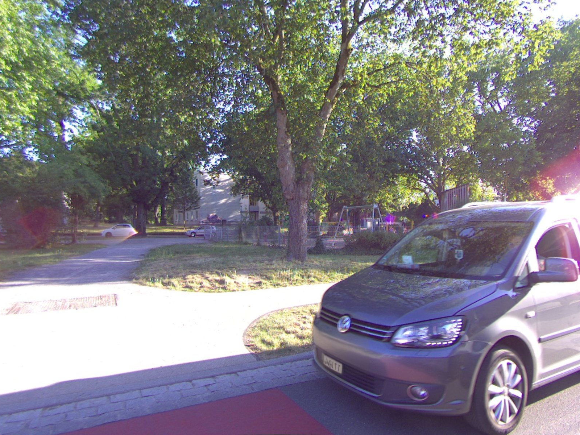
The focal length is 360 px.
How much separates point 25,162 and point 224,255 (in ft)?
33.4

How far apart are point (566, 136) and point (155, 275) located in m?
23.8

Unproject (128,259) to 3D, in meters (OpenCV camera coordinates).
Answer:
(-5.14, 1.27, 11.18)

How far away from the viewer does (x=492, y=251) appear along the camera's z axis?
4830 millimetres

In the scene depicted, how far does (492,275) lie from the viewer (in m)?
3.05

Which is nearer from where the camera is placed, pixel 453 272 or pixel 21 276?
pixel 453 272

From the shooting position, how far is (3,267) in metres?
8.85

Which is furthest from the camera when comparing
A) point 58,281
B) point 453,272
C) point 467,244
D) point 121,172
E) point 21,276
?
point 121,172

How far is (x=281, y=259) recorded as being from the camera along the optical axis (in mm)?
10190

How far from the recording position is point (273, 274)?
8.74m

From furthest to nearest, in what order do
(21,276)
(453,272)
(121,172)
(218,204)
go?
(218,204)
(121,172)
(21,276)
(453,272)

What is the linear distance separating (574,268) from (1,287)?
898 centimetres

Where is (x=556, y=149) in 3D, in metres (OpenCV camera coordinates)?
(15.98, -3.92, 21.86)

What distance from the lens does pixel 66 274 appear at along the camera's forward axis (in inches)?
333

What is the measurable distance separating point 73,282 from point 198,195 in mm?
55191

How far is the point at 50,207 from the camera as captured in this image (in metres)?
15.4

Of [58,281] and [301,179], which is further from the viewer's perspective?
[301,179]

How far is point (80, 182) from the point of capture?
18.9 metres

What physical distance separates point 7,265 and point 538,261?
1114cm

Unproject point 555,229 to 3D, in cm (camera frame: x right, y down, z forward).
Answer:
(262, 11, 359)

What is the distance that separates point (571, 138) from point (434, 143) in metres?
13.2

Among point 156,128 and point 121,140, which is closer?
point 156,128

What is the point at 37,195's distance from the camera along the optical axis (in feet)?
48.0
